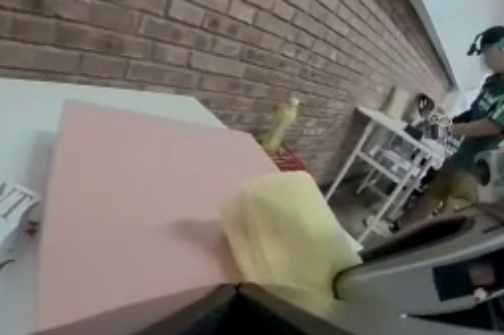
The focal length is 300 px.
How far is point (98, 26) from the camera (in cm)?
60.9
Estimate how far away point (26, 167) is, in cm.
25.7
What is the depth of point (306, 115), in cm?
143.5
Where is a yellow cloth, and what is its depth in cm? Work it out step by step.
Pixel: (286, 240)
Endpoints: (240, 270), (330, 212)
Size in pixels = sqrt((330 - 240)^2 + (270 - 212)^2) = 107 px
Real size ≈ 6.9 cm
Distance from the camera = focal length * real size / size in pixels = 300 * 6.9 / 107 = 19.3 cm
